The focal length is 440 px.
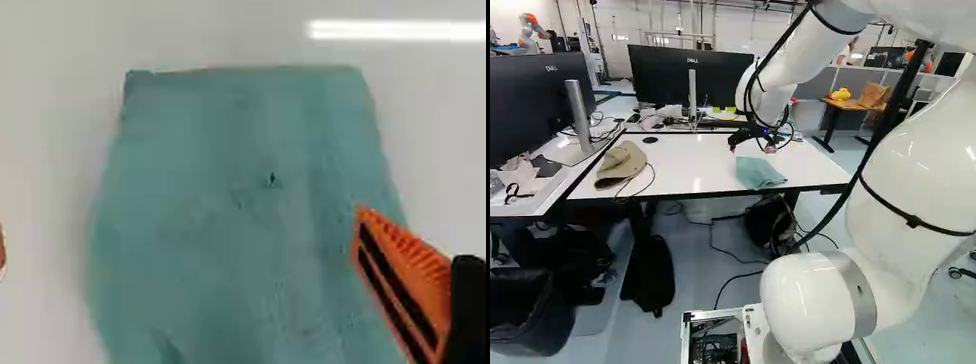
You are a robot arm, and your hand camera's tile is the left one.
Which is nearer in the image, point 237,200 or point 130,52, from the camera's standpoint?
point 237,200

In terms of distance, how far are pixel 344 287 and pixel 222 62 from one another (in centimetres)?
16.4

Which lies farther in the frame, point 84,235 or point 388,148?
point 388,148

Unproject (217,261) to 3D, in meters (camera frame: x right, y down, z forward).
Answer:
(-0.016, 0.045, 0.264)

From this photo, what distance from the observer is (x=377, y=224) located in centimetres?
17.1

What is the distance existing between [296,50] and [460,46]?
0.384ft

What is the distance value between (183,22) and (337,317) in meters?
0.214

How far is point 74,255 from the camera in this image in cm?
28.0

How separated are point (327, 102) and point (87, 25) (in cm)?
17.5

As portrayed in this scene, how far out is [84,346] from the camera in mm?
277

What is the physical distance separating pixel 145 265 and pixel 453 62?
25.4cm

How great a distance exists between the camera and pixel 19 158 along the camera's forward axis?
27.8 cm

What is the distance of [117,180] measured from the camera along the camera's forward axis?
25.8 centimetres

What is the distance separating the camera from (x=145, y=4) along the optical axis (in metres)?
0.299

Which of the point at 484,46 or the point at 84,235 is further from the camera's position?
the point at 484,46

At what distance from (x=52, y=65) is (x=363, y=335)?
262 millimetres

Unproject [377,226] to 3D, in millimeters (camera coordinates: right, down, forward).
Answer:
(47, 15, 171)

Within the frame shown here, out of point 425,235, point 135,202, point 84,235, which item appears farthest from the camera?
point 425,235

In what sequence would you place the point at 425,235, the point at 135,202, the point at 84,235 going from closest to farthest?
1. the point at 135,202
2. the point at 84,235
3. the point at 425,235

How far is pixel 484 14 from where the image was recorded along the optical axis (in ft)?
1.101

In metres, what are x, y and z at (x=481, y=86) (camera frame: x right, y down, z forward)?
(0.164, -0.069, 0.330)

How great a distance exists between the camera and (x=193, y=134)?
0.265 meters

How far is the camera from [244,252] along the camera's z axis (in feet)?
0.876
